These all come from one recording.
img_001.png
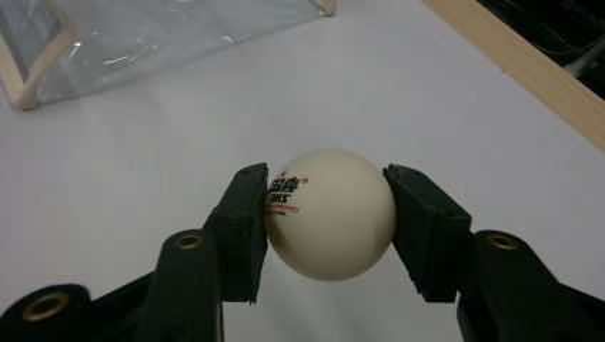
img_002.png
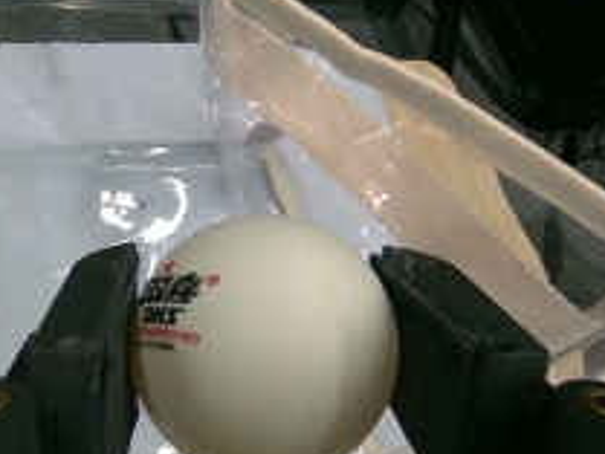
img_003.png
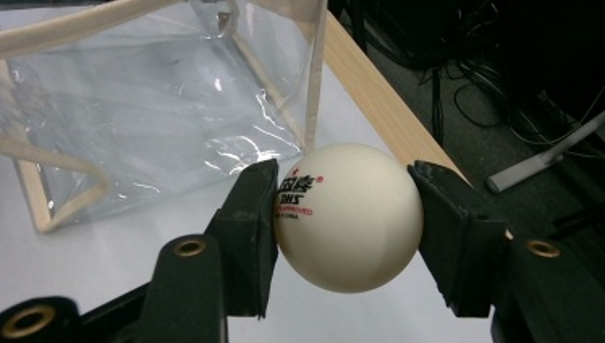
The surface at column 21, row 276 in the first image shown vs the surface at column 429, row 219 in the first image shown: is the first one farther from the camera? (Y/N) Y
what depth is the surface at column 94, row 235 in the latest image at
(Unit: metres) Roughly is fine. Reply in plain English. The z-distance from the camera to the surface at column 94, row 235 in the latest image is 0.28 m.
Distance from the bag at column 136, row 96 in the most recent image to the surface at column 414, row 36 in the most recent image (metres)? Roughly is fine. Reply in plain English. Measured in 3D, the distance from the surface at column 414, row 36 in the most recent image to the bag at column 136, row 96 in the most recent image is 1.42 m.
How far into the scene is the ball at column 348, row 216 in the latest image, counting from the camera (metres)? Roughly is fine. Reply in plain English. Relative to the camera, the ball at column 348, row 216 in the latest image sits at a depth of 0.08 m.
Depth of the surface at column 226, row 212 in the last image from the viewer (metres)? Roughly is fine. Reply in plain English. The depth at the surface at column 226, row 212 in the last image is 0.07 m.
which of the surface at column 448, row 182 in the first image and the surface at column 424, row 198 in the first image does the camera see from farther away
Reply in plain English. Of the surface at column 448, row 182 in the first image and the surface at column 424, row 198 in the first image, the one with the larger depth is the surface at column 448, row 182 in the first image.
